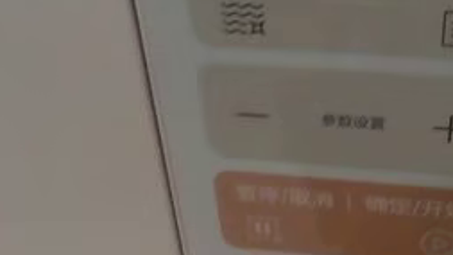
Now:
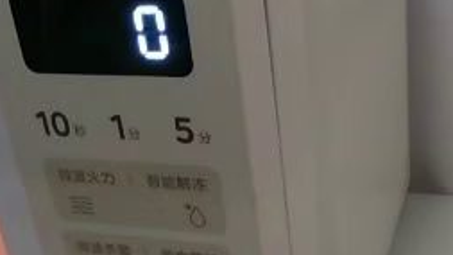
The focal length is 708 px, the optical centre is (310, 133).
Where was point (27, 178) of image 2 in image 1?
out of view
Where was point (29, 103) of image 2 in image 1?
out of view
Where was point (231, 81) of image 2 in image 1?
out of view
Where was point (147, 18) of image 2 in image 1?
out of view
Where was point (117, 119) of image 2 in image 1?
out of view
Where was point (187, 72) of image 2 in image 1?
out of view
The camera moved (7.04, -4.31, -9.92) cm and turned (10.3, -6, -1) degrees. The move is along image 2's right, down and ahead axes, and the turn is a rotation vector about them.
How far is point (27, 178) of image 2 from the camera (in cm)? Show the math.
Match in image 1: out of view, so can't triangulate
Depth by eye ≈ 21.9 cm
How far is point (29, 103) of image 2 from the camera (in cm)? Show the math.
Match in image 1: out of view, so can't triangulate
Depth by eye ≈ 20.6 cm
